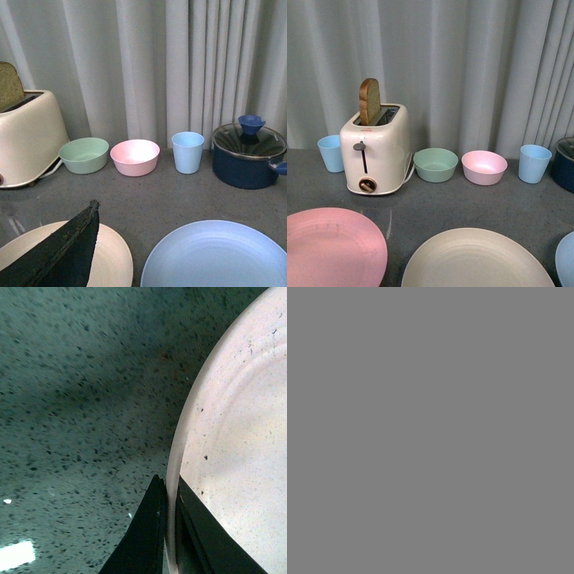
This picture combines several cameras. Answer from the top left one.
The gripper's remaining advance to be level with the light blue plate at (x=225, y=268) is 17.2 cm.
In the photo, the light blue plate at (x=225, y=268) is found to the right of the gripper.
